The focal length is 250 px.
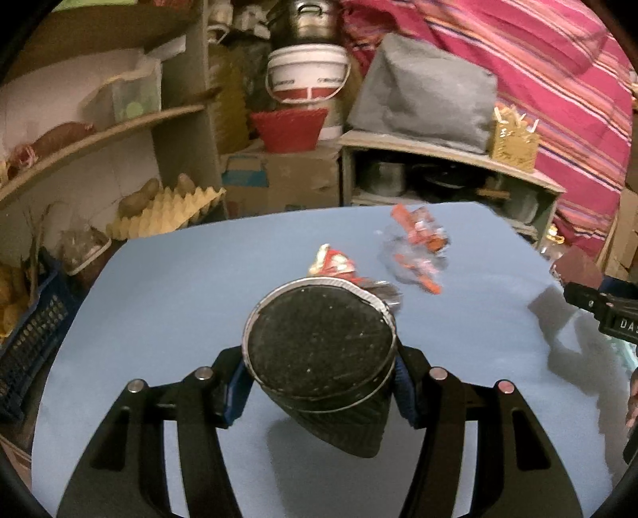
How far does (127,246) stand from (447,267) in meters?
0.511

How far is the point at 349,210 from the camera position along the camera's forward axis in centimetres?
38.1

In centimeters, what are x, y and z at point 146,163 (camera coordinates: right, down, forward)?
(-56.7, -32.4, 61.2)

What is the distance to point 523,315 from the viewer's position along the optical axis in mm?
199

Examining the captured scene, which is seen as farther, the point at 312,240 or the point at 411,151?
the point at 411,151

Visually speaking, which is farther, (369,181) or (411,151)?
(369,181)

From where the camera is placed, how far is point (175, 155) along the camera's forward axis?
2.047ft

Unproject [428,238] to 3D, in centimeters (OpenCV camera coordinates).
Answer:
(11.3, -2.4, 23.7)

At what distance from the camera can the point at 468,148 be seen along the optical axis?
602 millimetres

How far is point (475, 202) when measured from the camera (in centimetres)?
42.1

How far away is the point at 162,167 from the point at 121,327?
0.676 metres

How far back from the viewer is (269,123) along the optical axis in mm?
592

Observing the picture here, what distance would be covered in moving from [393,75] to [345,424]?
2.777 ft

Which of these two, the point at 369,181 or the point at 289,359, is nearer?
the point at 289,359

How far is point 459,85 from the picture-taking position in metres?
0.497

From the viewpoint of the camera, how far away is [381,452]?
0.405 ft

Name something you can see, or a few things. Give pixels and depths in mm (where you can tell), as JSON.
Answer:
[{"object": "blue table", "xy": [160, 303], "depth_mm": 237}, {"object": "white bucket", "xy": [307, 72], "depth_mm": 647}, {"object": "red foil wrapper", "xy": [333, 265], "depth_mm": 218}, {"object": "egg tray", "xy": [168, 207], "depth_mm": 571}, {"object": "clear wrapper", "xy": [419, 247]}]

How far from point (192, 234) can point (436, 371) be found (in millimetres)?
374
